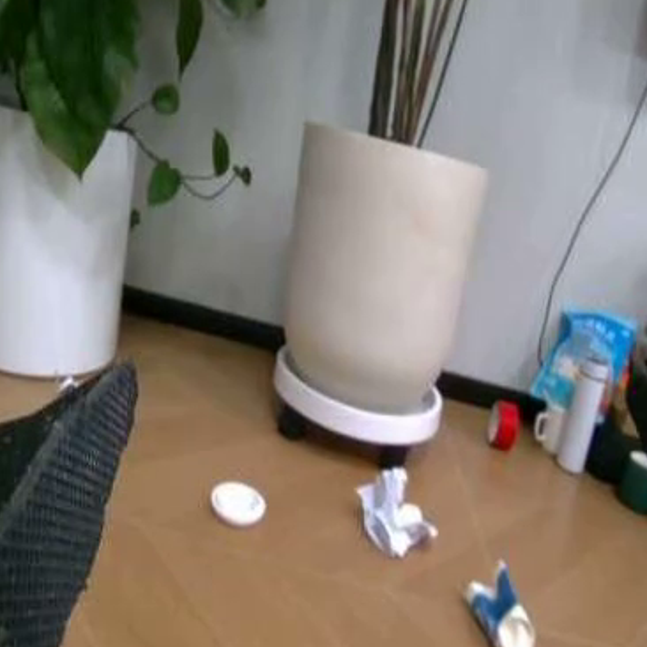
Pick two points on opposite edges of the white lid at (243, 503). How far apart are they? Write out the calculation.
Actual size ≈ 8.8 cm
Edge pixels: (213, 503), (264, 503)
Apparent size = 264 − 213 = 51 px
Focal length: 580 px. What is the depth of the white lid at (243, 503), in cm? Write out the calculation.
Depth = focal length × actual size ÷ apparent size = 580 × 8.8 ÷ 51 = 100.1 cm
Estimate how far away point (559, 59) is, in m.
1.500
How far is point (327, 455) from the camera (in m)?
1.229
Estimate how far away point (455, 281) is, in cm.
117.0
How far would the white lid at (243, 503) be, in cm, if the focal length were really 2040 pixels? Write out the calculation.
Depth = focal length × actual size ÷ apparent size = 2040 × 8.8 ÷ 51 = 352.0 cm
